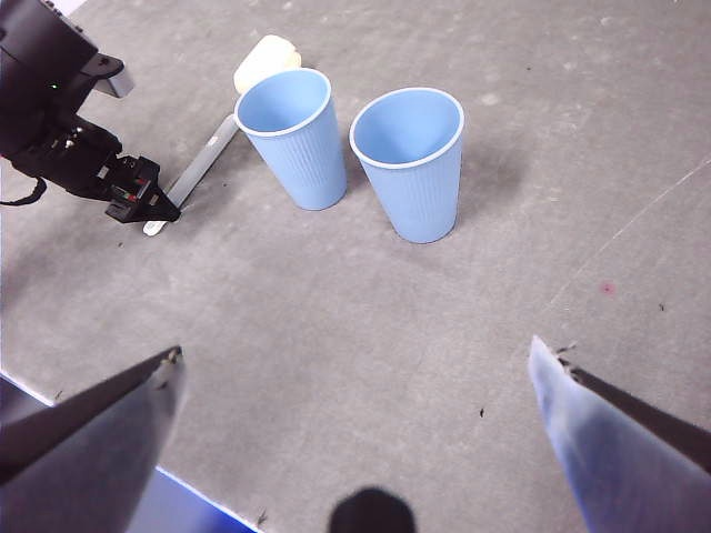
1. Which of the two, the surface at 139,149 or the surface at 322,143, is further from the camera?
surface at 139,149
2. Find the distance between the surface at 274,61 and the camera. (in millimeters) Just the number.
559
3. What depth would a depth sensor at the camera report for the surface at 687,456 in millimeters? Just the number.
82
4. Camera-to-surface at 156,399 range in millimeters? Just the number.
110
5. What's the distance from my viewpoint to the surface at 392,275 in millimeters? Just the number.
418
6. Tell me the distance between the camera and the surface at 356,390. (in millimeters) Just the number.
370
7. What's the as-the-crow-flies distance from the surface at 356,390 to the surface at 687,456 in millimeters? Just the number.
300
